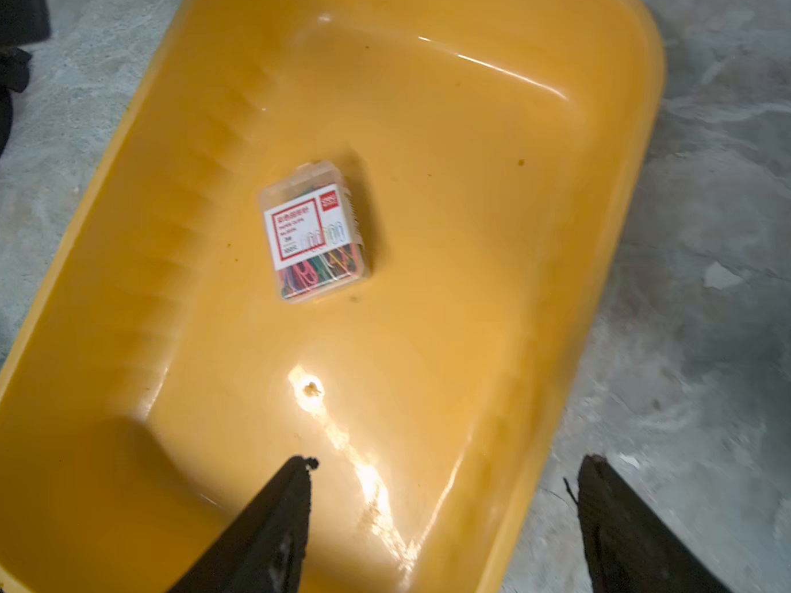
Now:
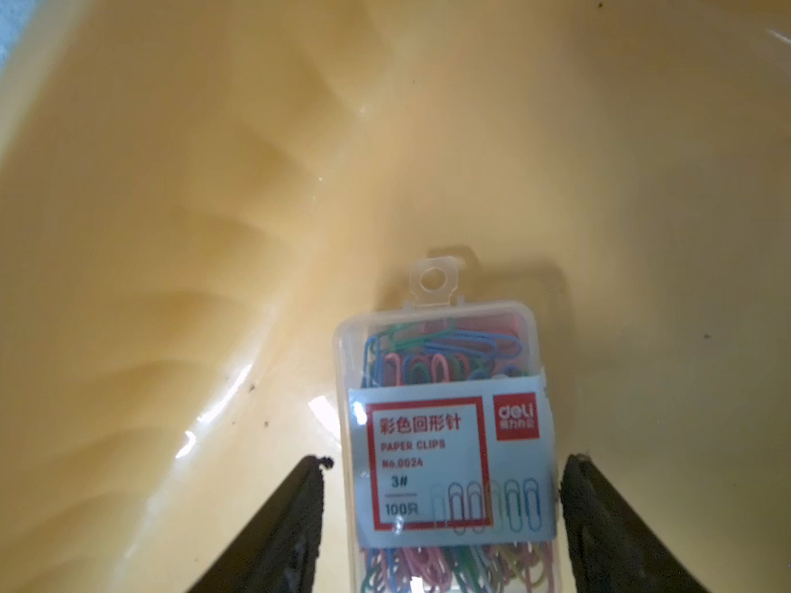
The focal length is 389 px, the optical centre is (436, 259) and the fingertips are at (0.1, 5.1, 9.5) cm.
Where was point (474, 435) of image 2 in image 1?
[314, 212]
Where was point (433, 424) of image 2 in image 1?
[298, 213]
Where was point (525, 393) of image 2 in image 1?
[331, 191]
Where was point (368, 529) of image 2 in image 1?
[278, 261]
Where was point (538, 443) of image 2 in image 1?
[338, 208]
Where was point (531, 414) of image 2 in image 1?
[334, 198]
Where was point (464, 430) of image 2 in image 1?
[310, 211]
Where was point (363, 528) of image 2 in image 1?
[276, 262]
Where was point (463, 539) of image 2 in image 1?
[315, 253]
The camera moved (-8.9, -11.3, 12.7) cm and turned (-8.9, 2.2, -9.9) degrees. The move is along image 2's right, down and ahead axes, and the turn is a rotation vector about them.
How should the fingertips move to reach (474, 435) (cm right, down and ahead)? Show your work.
Match in image 1: (314, 212)
Lens distortion: small
Without the rotation = (314, 212) rotated by (8.9, -2.2, 9.9) degrees = (308, 125)
Shift in y = 125 − 435 = -310 px
Pixels from centre = 125 − 259 = -134 px
Depth = (focal length × move down − pixels from centre × move ahead) ÷ shift = (389 × (-11.3) − (-134) × 12.7) ÷ (-310) = (-4395.7 − (-1701.8)) ÷ (-310) = -2693.9 ÷ (-310) = 8.7 cm
Right of the camera ≈ 0.8 cm
Down from the camera ≈ 3.7 cm
Offset = (right, down, depth) − fingertips = (0.8, 3.7, 8.7) − (0.1, 5.1, 9.5) = (0.7, -1.4, -0.8) cm
Between the fingers? maybe
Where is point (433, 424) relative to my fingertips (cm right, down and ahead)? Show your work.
Match in image 1: (298, 213)
Lens distortion: small
Without the rotation = (298, 213) rotated by (8.9, -2.2, 9.9) degrees = (292, 123)
Shift in y = 123 − 424 = -301 px
Pixels from centre = 123 − 259 = -136 px
Depth = (focal length × move down − pixels from centre × move ahead) ÷ shift = (389 × (-11.3) − (-136) × 12.7) ÷ (-301) = (-4395.7 − (-1727.2)) ÷ (-301) = -2668.5 ÷ (-301) = 8.9 cm
Right of the camera ≈ -0.1 cm
Down from the camera ≈ 3.5 cm
Offset = (right, down, depth) − fingertips = (-0.1, 3.5, 8.9) − (0.1, 5.1, 9.5) = (-0.2, -1.6, -0.6) cm
Between the fingers? maybe
